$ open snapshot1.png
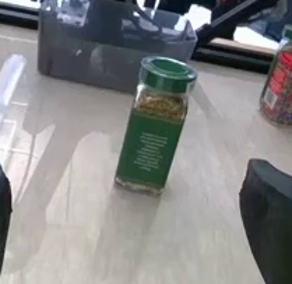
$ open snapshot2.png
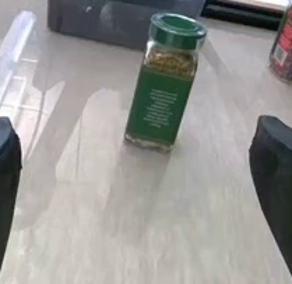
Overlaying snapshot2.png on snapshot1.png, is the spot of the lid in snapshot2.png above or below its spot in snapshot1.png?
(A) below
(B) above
(B) above
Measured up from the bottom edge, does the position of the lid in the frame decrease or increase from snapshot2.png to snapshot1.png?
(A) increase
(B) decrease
(B) decrease
